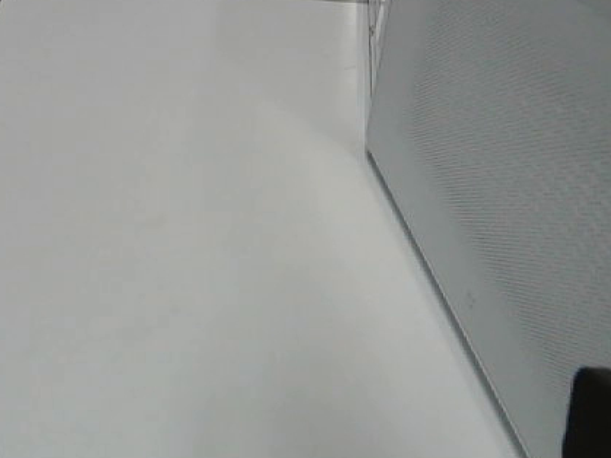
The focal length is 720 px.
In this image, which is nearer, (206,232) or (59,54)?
(206,232)

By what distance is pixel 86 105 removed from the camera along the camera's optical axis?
580 millimetres

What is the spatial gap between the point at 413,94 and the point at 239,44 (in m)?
0.24

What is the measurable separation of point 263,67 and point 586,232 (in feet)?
1.25

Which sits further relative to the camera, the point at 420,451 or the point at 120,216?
the point at 120,216

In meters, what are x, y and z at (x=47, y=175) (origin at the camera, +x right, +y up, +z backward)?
(-0.189, 0.039, -0.523)

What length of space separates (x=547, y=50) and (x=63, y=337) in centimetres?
30.9

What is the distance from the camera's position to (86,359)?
1.375 ft

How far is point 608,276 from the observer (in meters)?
0.30

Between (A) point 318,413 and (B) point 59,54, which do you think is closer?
(A) point 318,413

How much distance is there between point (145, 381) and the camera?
41.2 centimetres

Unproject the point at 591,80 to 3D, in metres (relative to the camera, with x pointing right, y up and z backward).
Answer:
(0.113, 0.058, -0.291)

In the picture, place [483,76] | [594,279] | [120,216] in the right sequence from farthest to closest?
[120,216] > [483,76] > [594,279]

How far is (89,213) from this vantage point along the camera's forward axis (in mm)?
499

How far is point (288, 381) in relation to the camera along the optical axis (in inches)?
16.45

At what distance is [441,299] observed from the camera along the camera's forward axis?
1.529ft

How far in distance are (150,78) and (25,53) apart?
0.380 feet

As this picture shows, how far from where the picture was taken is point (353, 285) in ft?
1.54

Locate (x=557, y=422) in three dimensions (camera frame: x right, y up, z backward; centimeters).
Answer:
(12.4, -9.5, -35.9)

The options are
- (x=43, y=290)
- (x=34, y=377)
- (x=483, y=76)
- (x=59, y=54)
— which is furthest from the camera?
(x=59, y=54)

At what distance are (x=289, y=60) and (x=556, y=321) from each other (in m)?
0.38

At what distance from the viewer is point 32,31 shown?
2.125 feet

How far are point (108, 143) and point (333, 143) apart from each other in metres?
0.17
